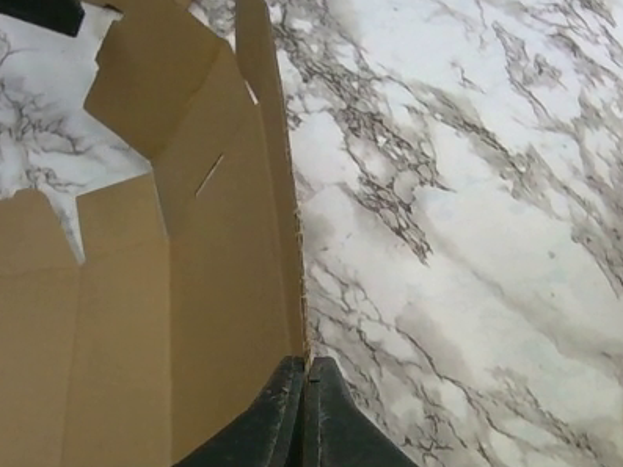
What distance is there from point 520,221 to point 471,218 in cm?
3.2

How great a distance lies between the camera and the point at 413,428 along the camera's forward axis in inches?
12.32

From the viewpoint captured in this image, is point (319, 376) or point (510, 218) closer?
point (319, 376)

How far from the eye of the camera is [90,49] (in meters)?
0.424

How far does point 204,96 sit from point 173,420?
16.4cm

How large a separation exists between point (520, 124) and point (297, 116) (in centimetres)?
15.4

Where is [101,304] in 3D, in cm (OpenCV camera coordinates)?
(-11.1, 3.8, 32.8)

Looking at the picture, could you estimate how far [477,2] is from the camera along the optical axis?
1.598ft

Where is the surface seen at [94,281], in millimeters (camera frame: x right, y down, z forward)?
(-117, 26, 336)

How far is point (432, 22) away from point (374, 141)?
12.5cm

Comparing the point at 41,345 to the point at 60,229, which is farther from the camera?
the point at 60,229

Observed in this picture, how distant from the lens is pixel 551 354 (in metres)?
0.341

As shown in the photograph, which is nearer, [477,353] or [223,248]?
[223,248]

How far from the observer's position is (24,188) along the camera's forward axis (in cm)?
36.5

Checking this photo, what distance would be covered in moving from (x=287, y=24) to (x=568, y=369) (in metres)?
0.300

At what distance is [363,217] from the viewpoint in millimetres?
377

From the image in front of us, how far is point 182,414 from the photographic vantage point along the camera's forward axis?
0.944 ft

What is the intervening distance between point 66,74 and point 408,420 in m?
0.305

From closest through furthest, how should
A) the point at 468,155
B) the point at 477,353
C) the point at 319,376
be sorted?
the point at 319,376 < the point at 477,353 < the point at 468,155

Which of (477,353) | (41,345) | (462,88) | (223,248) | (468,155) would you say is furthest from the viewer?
(462,88)

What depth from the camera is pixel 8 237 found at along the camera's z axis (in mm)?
346

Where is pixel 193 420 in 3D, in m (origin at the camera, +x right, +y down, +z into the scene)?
(-0.054, 0.086, 0.278)

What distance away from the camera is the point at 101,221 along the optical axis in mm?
355
